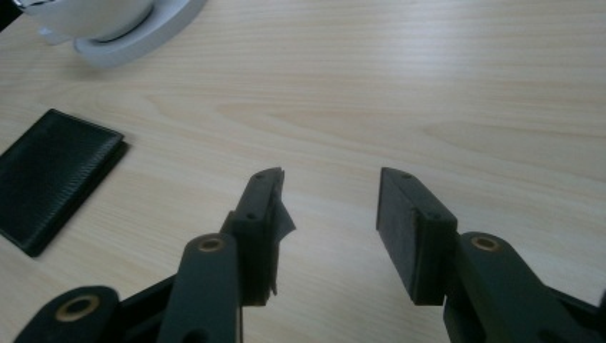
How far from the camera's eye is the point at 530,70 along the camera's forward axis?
16.9cm

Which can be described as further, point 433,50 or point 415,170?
point 433,50

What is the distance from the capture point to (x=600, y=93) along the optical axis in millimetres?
151

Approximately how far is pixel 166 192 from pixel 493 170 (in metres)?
0.186

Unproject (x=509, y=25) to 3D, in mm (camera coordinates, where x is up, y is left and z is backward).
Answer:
(91, -129, -191)

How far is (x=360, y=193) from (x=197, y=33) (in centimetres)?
24.2

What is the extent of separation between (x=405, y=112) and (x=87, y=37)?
314 mm

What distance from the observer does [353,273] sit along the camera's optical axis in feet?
0.456

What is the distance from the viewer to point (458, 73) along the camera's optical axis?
0.599 feet

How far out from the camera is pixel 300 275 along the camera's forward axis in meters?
0.146

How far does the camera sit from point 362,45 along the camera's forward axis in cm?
22.1

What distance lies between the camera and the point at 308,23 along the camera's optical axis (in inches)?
10.03

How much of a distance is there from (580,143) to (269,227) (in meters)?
0.152

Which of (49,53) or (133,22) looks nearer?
(133,22)

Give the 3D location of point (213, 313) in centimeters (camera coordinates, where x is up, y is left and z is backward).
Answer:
(-2.3, 1.5, -5.1)

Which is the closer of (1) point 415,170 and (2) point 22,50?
(1) point 415,170

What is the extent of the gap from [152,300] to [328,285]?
9.0cm

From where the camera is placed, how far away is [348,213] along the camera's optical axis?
15.5 cm

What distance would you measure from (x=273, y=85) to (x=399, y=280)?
6.17 inches

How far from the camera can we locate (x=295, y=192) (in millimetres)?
171

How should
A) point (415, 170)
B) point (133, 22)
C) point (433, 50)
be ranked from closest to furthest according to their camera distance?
point (415, 170)
point (433, 50)
point (133, 22)

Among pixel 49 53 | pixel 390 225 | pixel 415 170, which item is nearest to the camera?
pixel 390 225

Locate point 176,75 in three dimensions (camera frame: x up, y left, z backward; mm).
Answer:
(84, 110, -271)
